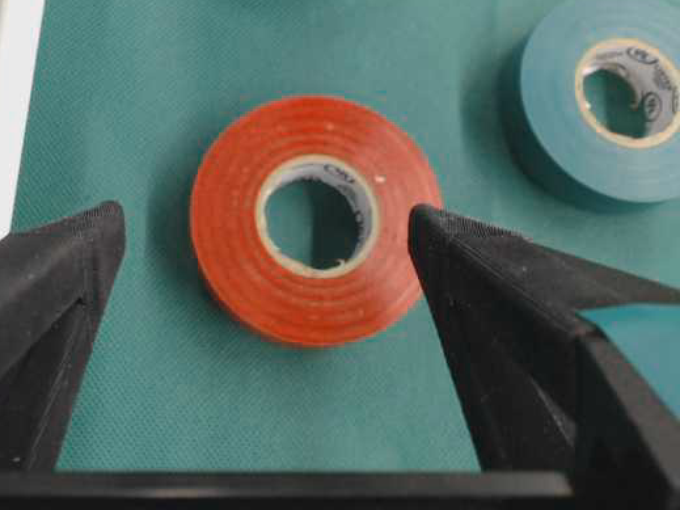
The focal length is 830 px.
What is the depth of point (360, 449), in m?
0.24
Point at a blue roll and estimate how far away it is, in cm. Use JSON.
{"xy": [623, 34], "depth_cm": 26.3}
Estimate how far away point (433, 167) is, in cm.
26.4
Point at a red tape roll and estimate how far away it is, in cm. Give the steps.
Location: (334, 142)
Opposite edges: (285, 343), (336, 99)
Apparent size = √((336 - 285)² + (343 - 99)²) = 249 px
Physical size ≈ 7.3 cm
Depth = focal length × physical size / apparent size = 830 × 7.3 / 249 = 24.3 cm
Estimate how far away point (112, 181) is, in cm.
25.1
